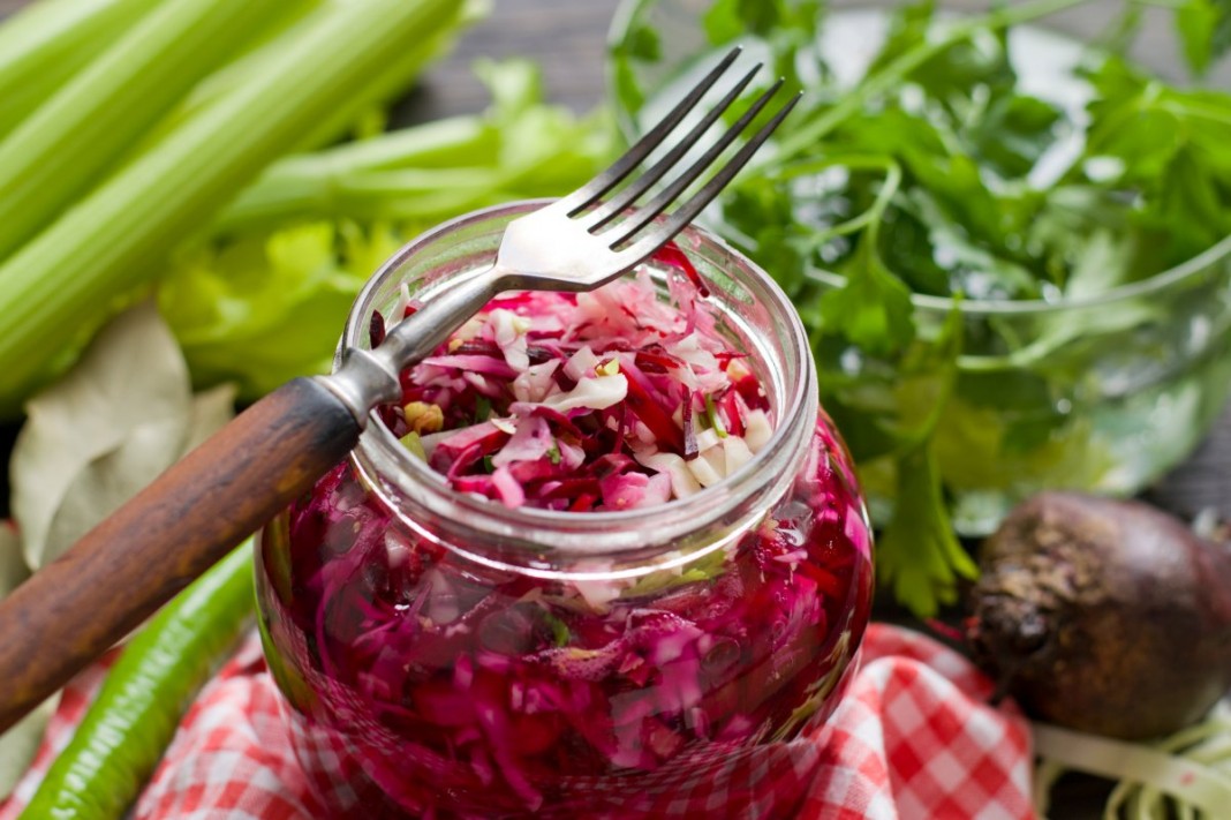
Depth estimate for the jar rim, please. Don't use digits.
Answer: three hundred fifty-four millimetres
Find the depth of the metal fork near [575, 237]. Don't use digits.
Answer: four hundred three millimetres
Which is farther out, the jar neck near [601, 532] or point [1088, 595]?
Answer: point [1088, 595]
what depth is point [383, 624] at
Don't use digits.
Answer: three hundred seventy-one millimetres
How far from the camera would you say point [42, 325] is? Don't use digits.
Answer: five hundred fifty-one millimetres
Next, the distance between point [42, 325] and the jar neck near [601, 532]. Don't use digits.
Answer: two hundred forty-five millimetres
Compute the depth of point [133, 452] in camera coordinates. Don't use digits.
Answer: five hundred twenty millimetres
